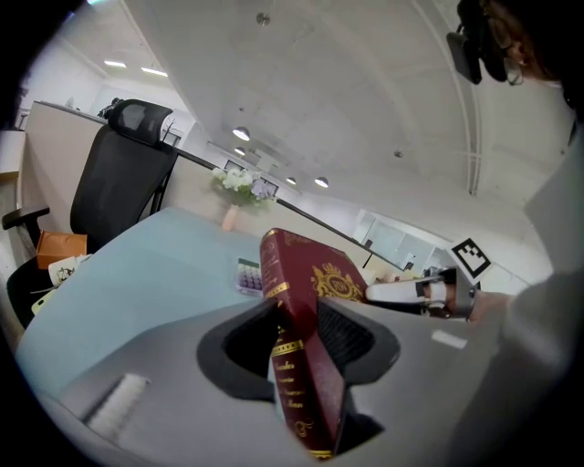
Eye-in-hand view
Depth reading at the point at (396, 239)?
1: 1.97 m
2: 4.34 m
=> 2
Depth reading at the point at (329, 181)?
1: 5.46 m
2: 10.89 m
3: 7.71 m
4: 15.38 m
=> 1
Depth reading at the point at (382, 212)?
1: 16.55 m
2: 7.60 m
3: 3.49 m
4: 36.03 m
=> 3
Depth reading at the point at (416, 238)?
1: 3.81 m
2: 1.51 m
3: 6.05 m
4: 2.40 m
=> 1
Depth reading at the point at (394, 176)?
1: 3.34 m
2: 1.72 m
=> 1
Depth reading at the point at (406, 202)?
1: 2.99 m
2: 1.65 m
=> 1
